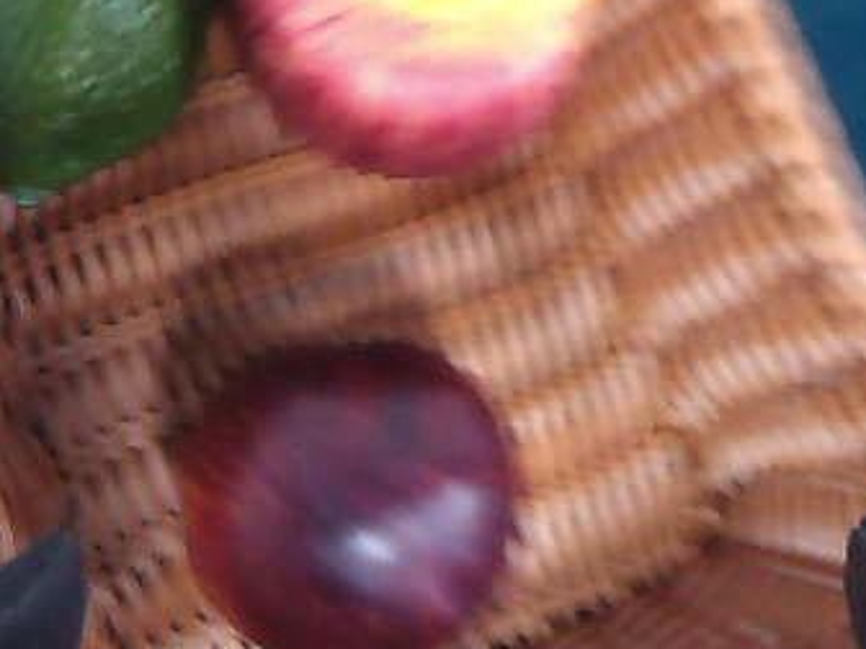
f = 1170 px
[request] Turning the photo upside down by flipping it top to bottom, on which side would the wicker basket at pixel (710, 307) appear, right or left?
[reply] Right
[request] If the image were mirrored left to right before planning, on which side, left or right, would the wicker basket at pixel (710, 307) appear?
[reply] Left
